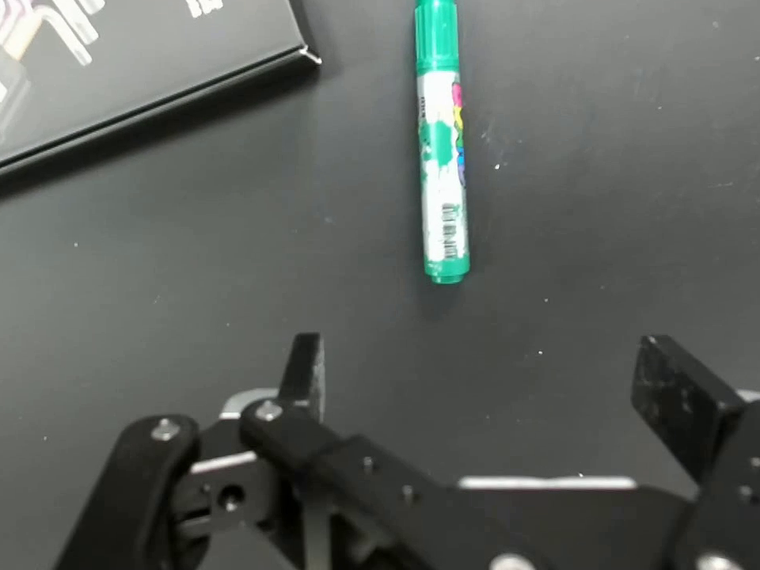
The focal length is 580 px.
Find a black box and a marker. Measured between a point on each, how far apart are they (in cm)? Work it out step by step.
Black box: at (86, 74), depth ≈ 22.0 cm
Marker: at (445, 157), depth ≈ 23.5 cm
Offset in the image plane ≈ 14.1 cm
Depth offset = 23.5 - 22.0 = 1.5 cm
Total distance = √(offset in the image plane² + depth offset²) = √(14.1² + 1.5²) = 14.2 cm
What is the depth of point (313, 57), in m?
0.223
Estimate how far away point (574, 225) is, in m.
0.257
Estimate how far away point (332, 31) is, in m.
0.241
